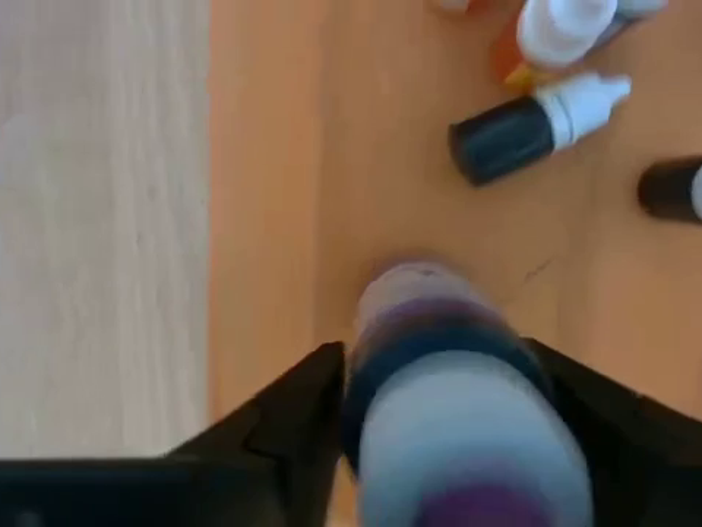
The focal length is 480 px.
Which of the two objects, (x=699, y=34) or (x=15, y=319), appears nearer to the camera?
(x=699, y=34)

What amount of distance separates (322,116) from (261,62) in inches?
0.89

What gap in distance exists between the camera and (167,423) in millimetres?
160

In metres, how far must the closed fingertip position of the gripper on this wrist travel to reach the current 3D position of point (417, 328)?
0.03

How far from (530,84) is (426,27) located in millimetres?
33

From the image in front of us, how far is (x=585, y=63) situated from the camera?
0.423ft

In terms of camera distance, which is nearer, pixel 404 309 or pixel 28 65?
pixel 404 309

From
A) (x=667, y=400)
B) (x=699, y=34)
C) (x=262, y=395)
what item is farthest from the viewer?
(x=667, y=400)

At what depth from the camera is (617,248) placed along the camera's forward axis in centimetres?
13.8

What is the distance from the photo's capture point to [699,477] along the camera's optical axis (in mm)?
48

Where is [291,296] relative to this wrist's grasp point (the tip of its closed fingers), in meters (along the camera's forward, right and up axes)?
(0.040, -0.035, 0.010)

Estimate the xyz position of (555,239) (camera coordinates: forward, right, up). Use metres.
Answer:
(0.139, 0.062, 0.007)

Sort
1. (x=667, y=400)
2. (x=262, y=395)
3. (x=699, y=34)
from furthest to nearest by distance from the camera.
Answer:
(x=667, y=400)
(x=699, y=34)
(x=262, y=395)

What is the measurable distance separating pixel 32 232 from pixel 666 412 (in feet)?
0.56

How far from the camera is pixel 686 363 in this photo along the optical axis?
143mm

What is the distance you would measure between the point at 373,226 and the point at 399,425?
87 mm

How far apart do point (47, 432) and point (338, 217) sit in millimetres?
123

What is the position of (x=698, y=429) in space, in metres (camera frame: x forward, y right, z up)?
(0.060, 0.047, -0.022)

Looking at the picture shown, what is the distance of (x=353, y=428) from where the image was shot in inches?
2.95

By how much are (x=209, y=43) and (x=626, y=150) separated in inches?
4.85

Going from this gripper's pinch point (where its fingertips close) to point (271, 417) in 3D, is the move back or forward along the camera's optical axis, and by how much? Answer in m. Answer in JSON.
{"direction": "back", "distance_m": 0.040}

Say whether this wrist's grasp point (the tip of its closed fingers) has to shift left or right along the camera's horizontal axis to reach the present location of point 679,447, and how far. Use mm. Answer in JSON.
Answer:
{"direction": "right", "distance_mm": 24}

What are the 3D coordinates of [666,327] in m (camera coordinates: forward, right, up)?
(0.142, 0.099, -0.020)

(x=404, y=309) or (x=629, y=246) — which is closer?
(x=404, y=309)

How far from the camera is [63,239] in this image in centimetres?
15.0

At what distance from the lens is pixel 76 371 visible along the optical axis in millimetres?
158

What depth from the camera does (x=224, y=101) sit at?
5.46 inches
